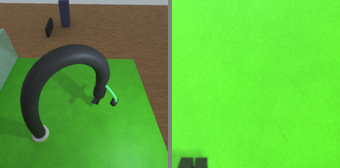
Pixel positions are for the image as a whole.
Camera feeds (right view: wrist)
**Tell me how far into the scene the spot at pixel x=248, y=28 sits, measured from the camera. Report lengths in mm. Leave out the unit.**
164

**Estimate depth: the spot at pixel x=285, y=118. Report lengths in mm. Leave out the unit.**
192

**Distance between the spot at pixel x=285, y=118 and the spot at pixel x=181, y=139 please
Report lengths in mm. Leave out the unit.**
86

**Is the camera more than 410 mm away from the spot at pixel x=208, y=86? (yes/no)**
No.

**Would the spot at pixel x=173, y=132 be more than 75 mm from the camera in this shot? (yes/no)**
Yes.

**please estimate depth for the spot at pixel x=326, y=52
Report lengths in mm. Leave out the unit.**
180

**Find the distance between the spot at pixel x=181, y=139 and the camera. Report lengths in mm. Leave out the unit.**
180

